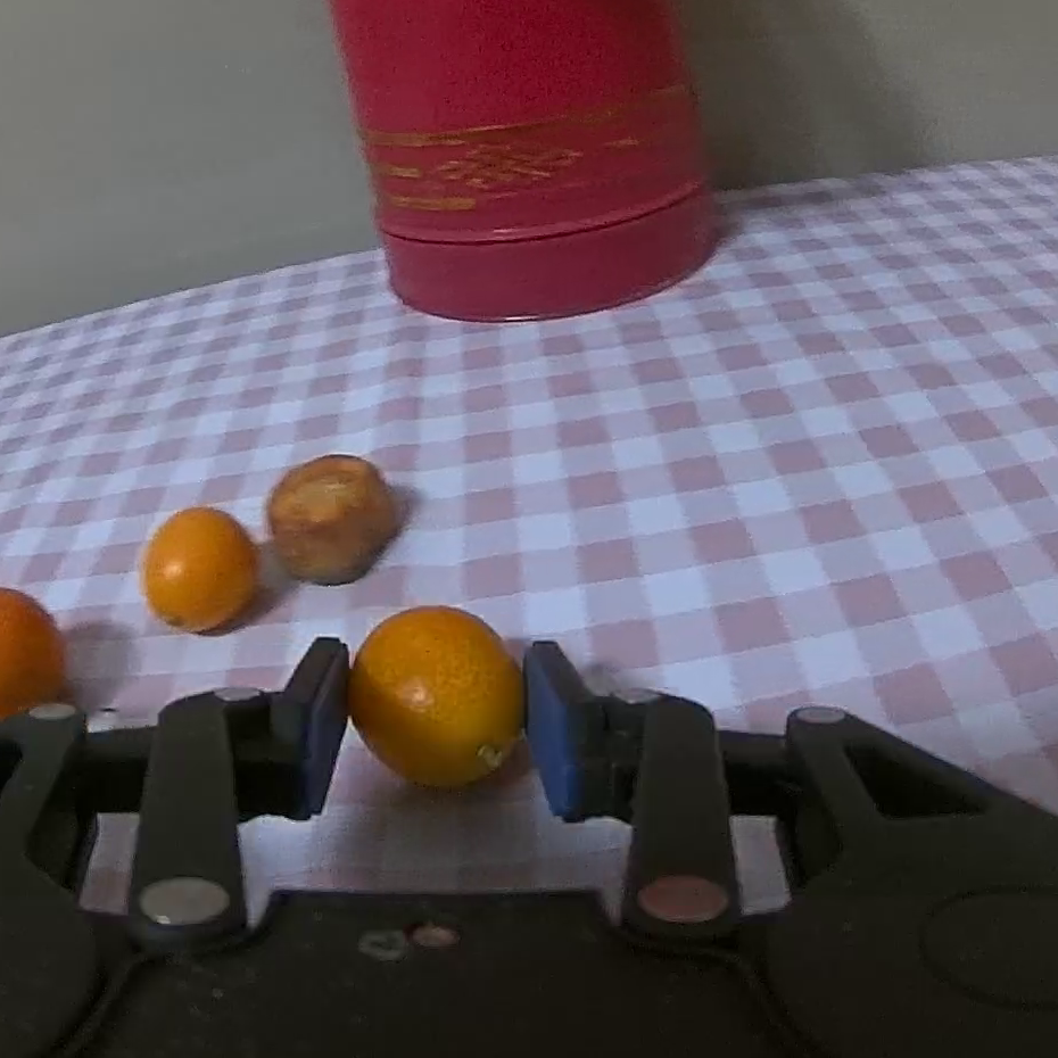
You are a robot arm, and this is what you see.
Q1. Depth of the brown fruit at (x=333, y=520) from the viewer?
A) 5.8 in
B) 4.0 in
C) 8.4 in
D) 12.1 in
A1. C

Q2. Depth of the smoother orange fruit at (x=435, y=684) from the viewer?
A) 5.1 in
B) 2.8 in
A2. A

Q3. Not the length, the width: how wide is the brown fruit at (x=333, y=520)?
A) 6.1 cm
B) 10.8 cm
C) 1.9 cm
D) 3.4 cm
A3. D

